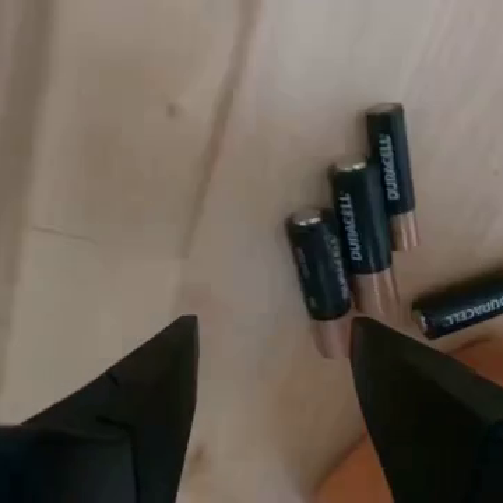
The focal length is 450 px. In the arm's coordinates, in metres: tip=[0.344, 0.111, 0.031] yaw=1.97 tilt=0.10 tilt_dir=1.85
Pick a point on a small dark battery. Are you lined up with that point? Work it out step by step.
Small dark battery: at (315, 246)
Where the gripper would land: (257, 268)
Gap right in the image ≈ 0.015 m
Gap up in the image ≈ 0.010 m
Image right, in the arm's axes = (cos(yaw), sin(yaw)) = (cos(1.97), sin(1.97)) = (-0.389, 0.921)
Image up, in the arm's axes = (-sin(yaw), cos(yaw)) = (-0.921, -0.389)
Move = gap right · image right + gap up · image up = 0.015 · (-0.389, 0.921) + 0.010 · (-0.921, -0.389) = (-0.015, 0.010) m
New position = tip + move = (0.344, 0.111) + (-0.015, 0.010) = (0.329, 0.121) m
Distance to move = √((-0.015)² + 0.010²) = 0.018 m
Lined up (within 0.02 m)? 0.018 < 0.02, so yes
